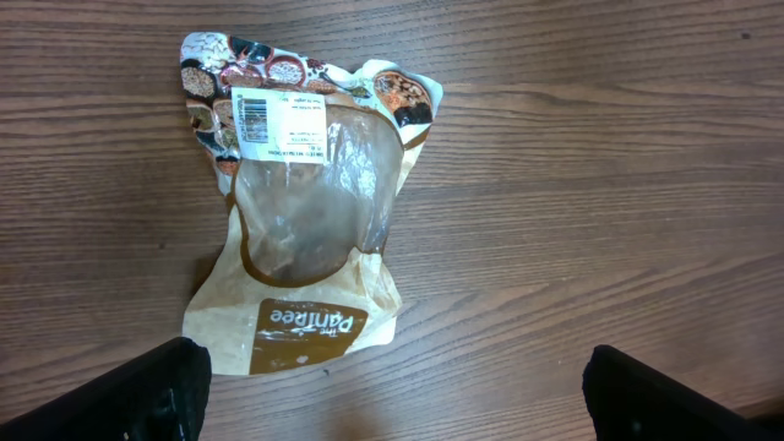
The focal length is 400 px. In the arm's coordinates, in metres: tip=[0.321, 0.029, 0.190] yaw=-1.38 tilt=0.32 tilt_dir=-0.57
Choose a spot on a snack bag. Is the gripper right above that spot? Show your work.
Snack bag: pixel (311, 129)
Going straight down, the gripper lands at: (336, 220)
Error right in the picture ≈ -0.013 m
Error up in the picture ≈ 0.053 m
Picture right, in the arm's axes = (cos(yaw), sin(yaw)) = (cos(-1.38), sin(-1.38)) = (0.190, -0.982)
Picture up, in the arm's axes = (-sin(yaw), cos(yaw)) = (0.982, 0.190)
Move = error right × picture right + error up × picture up = -0.013 × (0.190, -0.982) + 0.053 × (0.982, 0.190) = (0.050, 0.023) m
Goal = tip + move = (0.321, 0.029) + (0.050, 0.023) = (0.371, 0.052) m
Distance to move = √(0.050² + 0.023²) = 0.055 m
Lined up (within 0.02 m)? 0.055 ≥ 0.02, so no
